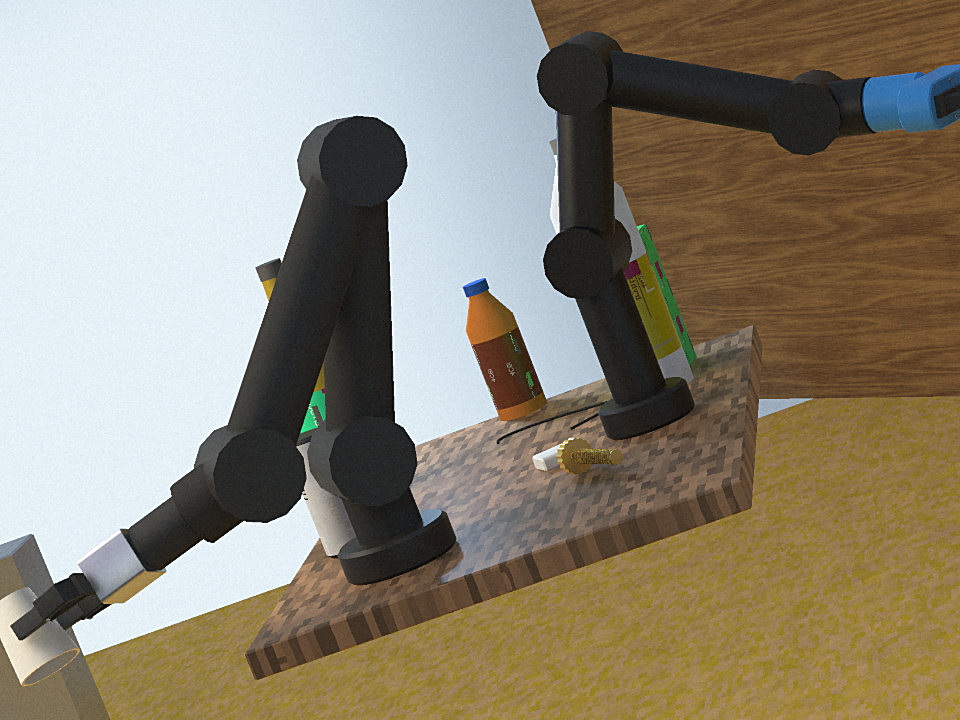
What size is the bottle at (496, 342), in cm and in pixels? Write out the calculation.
Physical size ≈ 17.2 cm
Edge pixels: (473, 281), (525, 414)
Size in the image = √((525 − 473)² + (414 − 281)²) = 143 px
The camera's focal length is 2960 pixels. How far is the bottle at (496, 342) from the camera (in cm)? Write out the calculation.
Depth = focal length × physical size ÷ size in the image = 2960 × 17.2 ÷ 143 = 356.0 cm
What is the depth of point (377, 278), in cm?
294.4
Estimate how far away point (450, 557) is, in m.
2.933
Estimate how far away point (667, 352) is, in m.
3.352
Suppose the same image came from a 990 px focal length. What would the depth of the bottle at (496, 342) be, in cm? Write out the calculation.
Depth = focal length × physical size ÷ size in the image = 990 × 17.2 ÷ 143 = 119.1 cm
